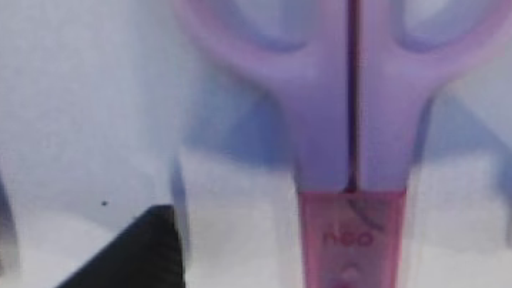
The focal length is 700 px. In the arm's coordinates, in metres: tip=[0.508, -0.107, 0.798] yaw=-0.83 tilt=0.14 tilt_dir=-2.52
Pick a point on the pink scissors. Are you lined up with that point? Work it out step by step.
Pink scissors: pixel (352, 131)
Where the gripper would land: (353, 223)
Offset right in the image ≈ 0.000 m
Offset up in the image ≈ 0.019 m
Image right, in the arm's axes = (cos(yaw), sin(yaw)) = (cos(-0.83), sin(-0.83)) = (0.675, -0.738)
Image up, in the arm's axes = (-sin(yaw), cos(yaw)) = (0.738, 0.675)
Move = offset right × image right + offset up × image up = 0.000 × (0.675, -0.738) + 0.019 × (0.738, 0.675) = (0.014, 0.013) m
Target = tip + move = (0.508, -0.107) + (0.014, 0.013) = (0.522, -0.094) m
Distance to move = √(0.014² + 0.013²) = 0.019 m
Lined up (within 0.02 m)? 0.019 < 0.02, so yes
